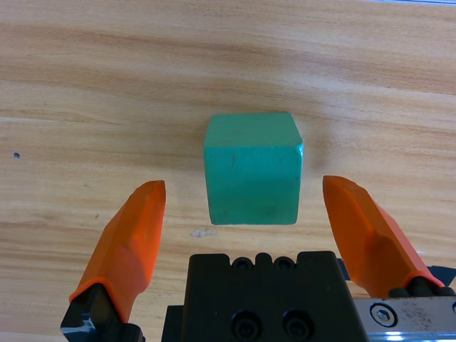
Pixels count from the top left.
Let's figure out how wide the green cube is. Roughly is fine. About 4 centimeters.
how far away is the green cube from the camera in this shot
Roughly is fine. About 11 centimeters.
